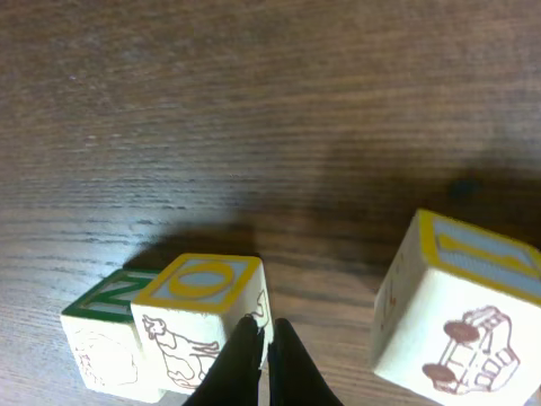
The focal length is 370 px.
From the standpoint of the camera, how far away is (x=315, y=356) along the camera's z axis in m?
0.124

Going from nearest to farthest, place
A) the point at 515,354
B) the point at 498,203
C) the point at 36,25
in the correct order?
the point at 515,354 < the point at 498,203 < the point at 36,25

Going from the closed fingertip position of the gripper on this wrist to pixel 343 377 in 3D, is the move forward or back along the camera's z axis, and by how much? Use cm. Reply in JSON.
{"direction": "forward", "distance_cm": 2.9}

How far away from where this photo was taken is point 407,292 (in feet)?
0.250

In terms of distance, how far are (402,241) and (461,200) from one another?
0.018 metres

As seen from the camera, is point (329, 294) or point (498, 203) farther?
point (329, 294)

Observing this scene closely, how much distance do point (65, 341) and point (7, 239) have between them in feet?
0.175

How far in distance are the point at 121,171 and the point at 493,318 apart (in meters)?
0.111

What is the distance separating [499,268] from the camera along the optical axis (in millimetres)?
74

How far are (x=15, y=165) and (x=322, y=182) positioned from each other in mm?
118

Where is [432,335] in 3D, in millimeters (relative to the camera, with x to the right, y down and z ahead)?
(32, 26, 73)

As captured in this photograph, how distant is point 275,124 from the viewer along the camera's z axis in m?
0.100

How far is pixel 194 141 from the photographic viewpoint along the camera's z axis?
4.31 inches

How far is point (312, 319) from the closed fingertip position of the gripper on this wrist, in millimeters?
29

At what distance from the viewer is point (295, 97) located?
96 millimetres

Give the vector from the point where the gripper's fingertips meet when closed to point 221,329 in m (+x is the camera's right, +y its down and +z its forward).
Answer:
(-0.010, -0.003, -0.005)

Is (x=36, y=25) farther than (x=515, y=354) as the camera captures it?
Yes

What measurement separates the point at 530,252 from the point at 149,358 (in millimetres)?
100

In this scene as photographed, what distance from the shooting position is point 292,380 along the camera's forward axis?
62 mm

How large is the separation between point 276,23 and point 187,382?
0.098 meters

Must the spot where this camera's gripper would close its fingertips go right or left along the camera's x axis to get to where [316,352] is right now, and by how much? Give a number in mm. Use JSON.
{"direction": "right", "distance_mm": 18}

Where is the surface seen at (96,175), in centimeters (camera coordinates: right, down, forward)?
(-6.1, -1.0, 12.6)

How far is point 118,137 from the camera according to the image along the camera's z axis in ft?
0.385

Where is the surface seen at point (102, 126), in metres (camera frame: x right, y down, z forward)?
(-0.055, -0.025, 0.118)

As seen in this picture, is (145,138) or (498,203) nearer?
(498,203)

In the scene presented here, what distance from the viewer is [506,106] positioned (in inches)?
3.23

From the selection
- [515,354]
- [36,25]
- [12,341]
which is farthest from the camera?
[12,341]
